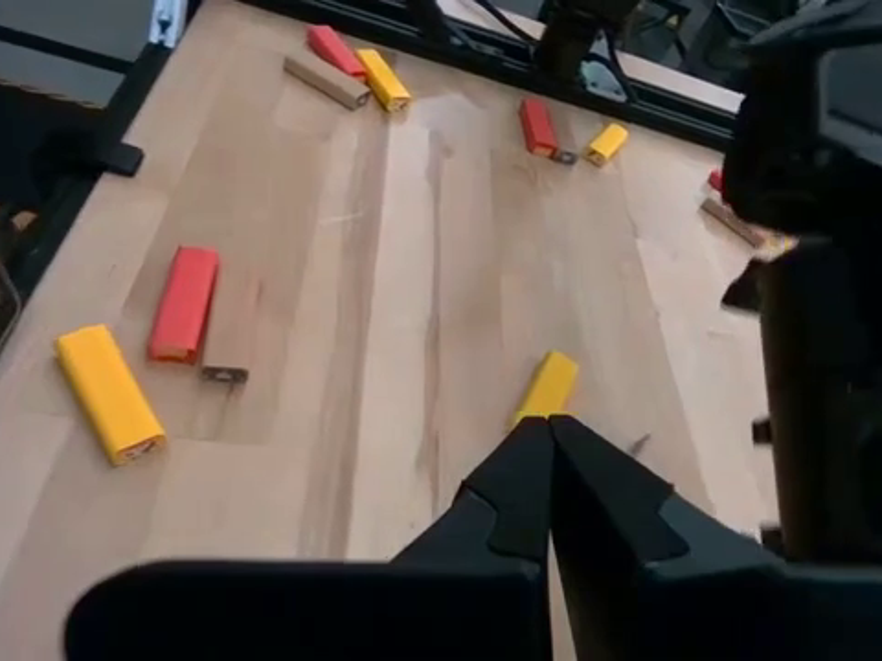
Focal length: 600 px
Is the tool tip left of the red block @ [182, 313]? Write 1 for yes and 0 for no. 0
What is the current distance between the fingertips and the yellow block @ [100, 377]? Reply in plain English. About 27.4 cm straight-line.
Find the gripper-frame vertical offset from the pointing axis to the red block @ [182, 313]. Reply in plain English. Shift 4.9 cm down.
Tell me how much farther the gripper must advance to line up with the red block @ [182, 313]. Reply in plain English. Around 21.6 cm forward.
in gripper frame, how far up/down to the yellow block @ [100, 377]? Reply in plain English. You'd move 6.7 cm down.
